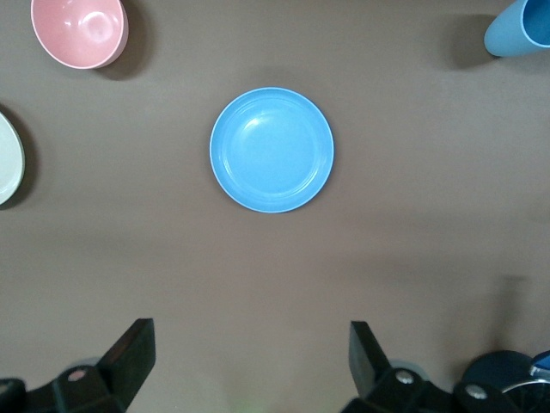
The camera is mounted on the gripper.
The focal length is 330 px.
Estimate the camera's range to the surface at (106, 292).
623 mm
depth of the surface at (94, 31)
524 mm
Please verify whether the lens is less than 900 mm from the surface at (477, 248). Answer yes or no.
yes
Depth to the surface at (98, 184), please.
581 mm
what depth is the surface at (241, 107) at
533 mm
